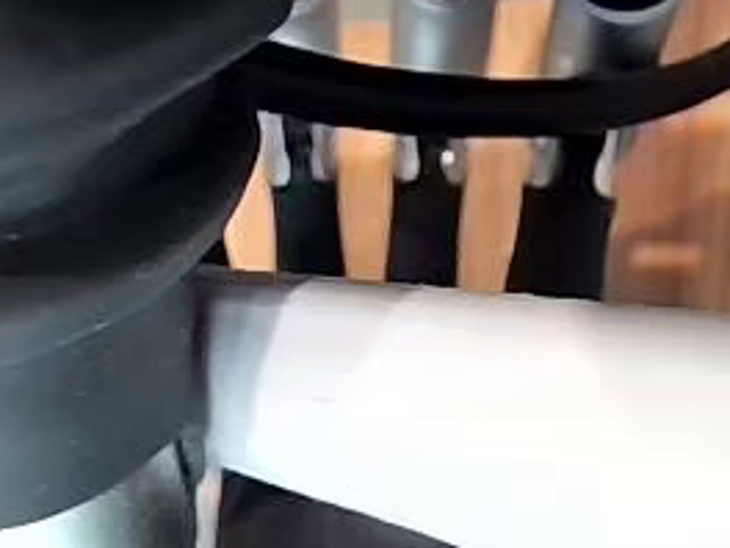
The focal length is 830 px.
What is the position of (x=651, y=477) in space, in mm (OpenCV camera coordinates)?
(24, 17, 69)

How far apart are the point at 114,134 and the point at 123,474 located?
35mm

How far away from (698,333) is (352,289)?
0.037 m

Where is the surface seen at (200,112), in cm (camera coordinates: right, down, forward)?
(-1.3, -1.3, 6.7)

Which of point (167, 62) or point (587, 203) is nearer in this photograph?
point (167, 62)

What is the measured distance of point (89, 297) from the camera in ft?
0.202

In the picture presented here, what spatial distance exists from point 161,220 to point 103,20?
0.017 m

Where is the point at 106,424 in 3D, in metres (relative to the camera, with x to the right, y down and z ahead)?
(-0.023, 0.013, 0.074)

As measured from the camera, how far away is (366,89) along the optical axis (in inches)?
3.50

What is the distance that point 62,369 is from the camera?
0.068 metres

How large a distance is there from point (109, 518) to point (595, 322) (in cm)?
4.9

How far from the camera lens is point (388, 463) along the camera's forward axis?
84 mm

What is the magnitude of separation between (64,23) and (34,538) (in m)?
0.047

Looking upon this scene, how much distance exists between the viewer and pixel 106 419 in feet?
0.242

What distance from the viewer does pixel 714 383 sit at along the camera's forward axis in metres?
0.070

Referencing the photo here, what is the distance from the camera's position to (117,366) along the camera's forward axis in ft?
0.238

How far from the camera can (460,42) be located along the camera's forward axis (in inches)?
5.63

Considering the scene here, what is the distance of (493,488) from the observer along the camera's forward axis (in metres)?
0.078
